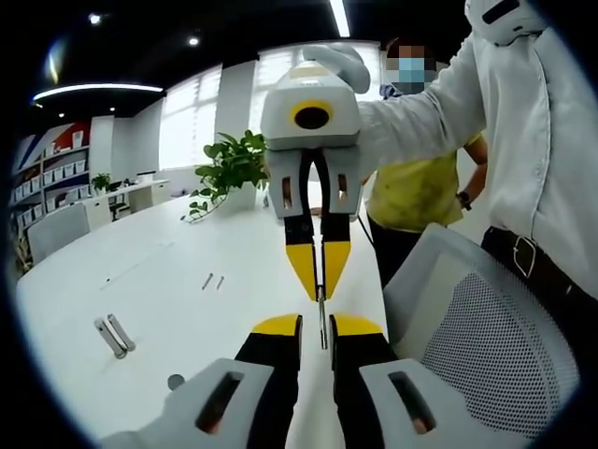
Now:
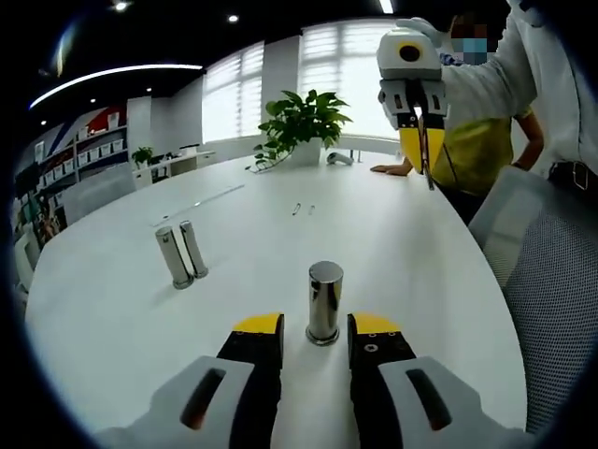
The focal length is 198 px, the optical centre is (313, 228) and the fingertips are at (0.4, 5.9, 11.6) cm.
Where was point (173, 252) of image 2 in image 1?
[107, 335]
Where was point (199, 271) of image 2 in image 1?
[129, 346]
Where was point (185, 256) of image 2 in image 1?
[116, 336]
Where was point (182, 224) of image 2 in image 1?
[109, 318]
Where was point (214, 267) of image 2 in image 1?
[139, 343]
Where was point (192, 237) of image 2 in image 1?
[118, 325]
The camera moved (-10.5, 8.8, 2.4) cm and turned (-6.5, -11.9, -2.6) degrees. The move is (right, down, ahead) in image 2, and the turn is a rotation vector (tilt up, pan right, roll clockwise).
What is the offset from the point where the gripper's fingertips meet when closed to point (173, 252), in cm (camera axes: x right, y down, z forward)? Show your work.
Match in image 1: (107, 335)
Lens distortion: too large to triangulate
Depth ≈ 15.7 cm
Right of the camera ≈ -13.7 cm
Down from the camera ≈ 2.4 cm
From the fingertips = (right, down, depth) − fingertips = (-13.7, 2.4, 15.7) − (0.4, 5.9, 11.6) = (-14.1, -3.5, 4.1) cm
Would closing now pinch that exact spot? no
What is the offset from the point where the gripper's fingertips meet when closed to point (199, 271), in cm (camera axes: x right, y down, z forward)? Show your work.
Match in image 1: (129, 346)
Lens distortion: too large to triangulate
Depth ≈ 18.7 cm
Right of the camera ≈ -12.4 cm
Down from the camera ≈ 4.8 cm
From the fingertips = (right, down, depth) − fingertips = (-12.4, 4.8, 18.7) − (0.4, 5.9, 11.6) = (-12.8, -1.1, 7.1) cm
Would closing now pinch that exact spot? no
